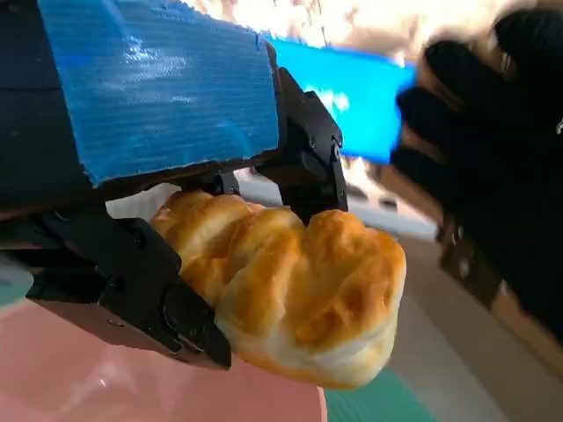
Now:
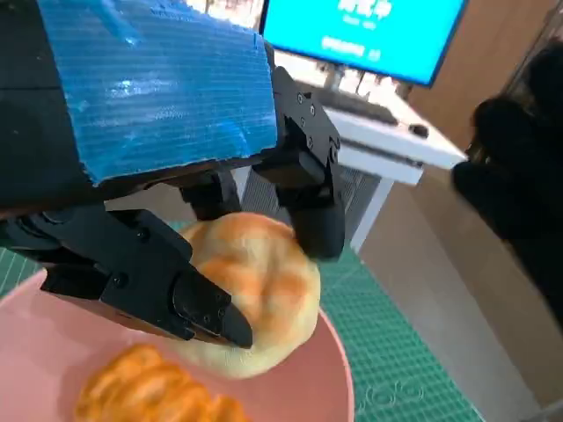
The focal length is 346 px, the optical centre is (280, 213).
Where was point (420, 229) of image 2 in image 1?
[406, 305]
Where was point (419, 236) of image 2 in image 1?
[406, 311]
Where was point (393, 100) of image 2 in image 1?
[364, 179]
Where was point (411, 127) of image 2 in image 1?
[381, 202]
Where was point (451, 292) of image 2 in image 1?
[448, 368]
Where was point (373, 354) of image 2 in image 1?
[362, 408]
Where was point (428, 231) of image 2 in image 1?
[415, 306]
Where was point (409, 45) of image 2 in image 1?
[370, 131]
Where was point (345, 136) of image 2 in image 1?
hidden
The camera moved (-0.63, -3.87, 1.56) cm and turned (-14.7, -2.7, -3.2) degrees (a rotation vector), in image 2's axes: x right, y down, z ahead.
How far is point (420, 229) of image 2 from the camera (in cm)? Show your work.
Match in image 1: (406, 305)
Lens distortion: small
With the camera's turn undone = (406, 305) rotated by (14.7, 2.7, 3.2) degrees = (417, 222)
Shift in y = 222 − 229 = -7 px, too small to triangulate
Estimated depth ≈ 211.1 cm
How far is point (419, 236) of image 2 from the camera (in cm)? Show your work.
Match in image 1: (406, 311)
Lens distortion: small
With the camera's turn undone = (406, 311) rotated by (14.7, 2.7, 3.2) degrees = (416, 228)
Shift in y = 228 − 236 = -8 px, too small to triangulate
Estimated depth ≈ 204.1 cm
